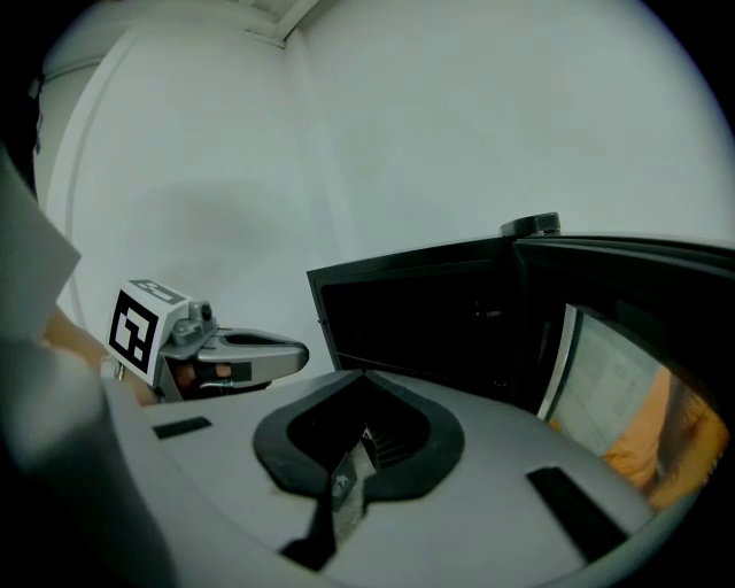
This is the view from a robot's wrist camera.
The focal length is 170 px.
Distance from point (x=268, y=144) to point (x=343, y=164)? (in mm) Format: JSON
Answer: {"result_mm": 370}
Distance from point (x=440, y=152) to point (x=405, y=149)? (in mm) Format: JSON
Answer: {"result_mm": 114}
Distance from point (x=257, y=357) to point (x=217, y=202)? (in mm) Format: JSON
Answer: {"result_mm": 638}
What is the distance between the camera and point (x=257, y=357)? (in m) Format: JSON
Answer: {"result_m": 0.131}
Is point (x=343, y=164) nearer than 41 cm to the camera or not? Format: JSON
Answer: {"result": false}
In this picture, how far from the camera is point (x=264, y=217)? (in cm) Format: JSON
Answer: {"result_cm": 58.6}
